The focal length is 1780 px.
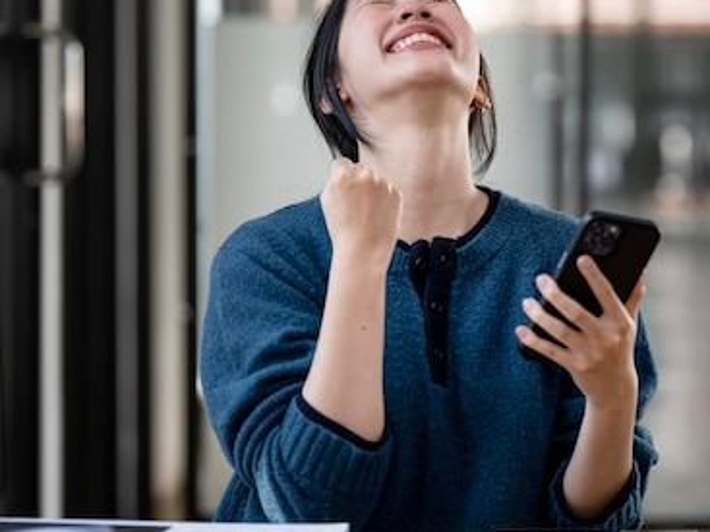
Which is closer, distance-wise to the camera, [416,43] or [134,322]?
[416,43]

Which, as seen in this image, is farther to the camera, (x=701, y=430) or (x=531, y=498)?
(x=701, y=430)

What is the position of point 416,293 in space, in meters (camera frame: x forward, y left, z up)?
(2.02, -0.07, -0.03)

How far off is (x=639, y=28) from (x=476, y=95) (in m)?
3.32

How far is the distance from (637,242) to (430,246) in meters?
0.37

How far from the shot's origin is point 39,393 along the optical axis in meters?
4.34

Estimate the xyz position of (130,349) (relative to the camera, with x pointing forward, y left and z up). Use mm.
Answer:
(5012, 626, -232)

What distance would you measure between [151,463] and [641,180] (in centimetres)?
170

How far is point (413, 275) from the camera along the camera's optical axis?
203cm

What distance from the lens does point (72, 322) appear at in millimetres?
4629

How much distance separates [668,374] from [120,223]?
5.67ft

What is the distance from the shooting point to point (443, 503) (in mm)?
1964

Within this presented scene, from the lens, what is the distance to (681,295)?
5.39 m

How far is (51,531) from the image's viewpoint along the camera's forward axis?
139 centimetres

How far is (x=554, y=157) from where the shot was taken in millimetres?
5305

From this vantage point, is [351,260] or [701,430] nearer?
[351,260]

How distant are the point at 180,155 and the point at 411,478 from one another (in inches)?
129

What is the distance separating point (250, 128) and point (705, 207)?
143cm

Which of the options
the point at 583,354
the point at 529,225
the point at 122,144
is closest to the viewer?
the point at 583,354

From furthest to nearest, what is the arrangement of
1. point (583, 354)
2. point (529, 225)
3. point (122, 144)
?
point (122, 144)
point (529, 225)
point (583, 354)

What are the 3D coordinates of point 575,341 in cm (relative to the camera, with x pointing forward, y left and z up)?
(173, -22, -7)

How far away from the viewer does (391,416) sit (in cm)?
196

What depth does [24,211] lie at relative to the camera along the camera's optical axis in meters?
4.18
